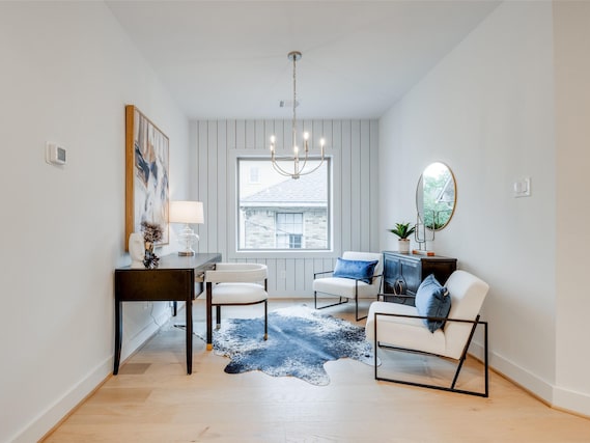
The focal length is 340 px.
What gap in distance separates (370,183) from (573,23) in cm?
318

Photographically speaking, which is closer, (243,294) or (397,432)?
(397,432)

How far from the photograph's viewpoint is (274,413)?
2026 mm

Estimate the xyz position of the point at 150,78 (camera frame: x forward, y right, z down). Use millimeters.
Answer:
(3343, -1419, -1405)

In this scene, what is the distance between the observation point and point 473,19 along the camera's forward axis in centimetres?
270

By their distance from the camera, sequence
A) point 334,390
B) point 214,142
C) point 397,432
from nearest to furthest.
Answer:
point 397,432
point 334,390
point 214,142

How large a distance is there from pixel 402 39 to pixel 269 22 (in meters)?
1.17

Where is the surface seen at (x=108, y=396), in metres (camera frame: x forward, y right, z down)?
(2.19, -1.21, 1.13)

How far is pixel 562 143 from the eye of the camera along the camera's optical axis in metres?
2.07

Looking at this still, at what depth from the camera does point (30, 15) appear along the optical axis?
5.42 ft

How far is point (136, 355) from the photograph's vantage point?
289cm

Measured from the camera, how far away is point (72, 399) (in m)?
1.99

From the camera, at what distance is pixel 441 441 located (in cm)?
178

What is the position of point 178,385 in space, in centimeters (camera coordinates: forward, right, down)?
(236, -81, 114)

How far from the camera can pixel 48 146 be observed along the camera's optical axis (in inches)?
69.2

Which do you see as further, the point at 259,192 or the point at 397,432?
the point at 259,192

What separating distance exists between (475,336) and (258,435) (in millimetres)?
2042

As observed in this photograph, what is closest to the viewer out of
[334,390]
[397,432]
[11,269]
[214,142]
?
[11,269]

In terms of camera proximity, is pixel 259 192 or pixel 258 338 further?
pixel 259 192

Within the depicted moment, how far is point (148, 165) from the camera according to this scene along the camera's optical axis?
318cm

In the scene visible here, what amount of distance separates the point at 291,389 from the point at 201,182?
137 inches

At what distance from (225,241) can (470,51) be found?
145 inches

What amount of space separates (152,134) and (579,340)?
3615mm
